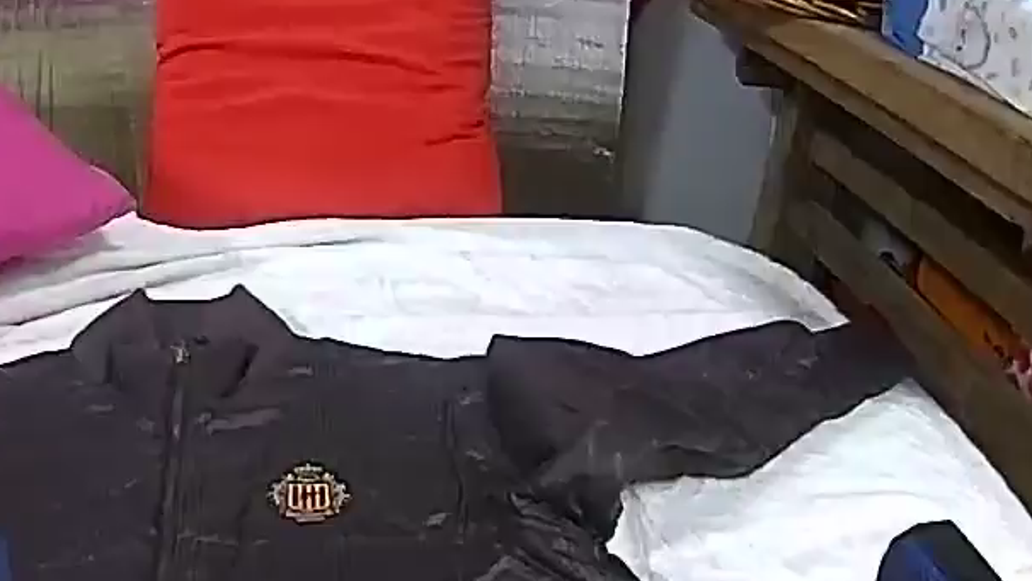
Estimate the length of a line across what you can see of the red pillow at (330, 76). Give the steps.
True span ≈ 39.7 cm
Edges: (153, 85), (490, 69)
Apparent span = √((490 - 153)² + (85 - 69)²) = 337 px
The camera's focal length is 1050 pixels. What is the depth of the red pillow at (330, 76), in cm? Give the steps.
Distance from the camera = focal length × true span / apparent span = 1050 × 39.7 / 337 = 123.7 cm
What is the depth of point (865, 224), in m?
1.319
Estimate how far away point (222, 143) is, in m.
1.140
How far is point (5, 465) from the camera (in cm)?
63.3
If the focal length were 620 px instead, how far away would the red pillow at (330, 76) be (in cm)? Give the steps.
Distance from the camera = focal length × true span / apparent span = 620 × 39.7 / 337 = 73.0 cm
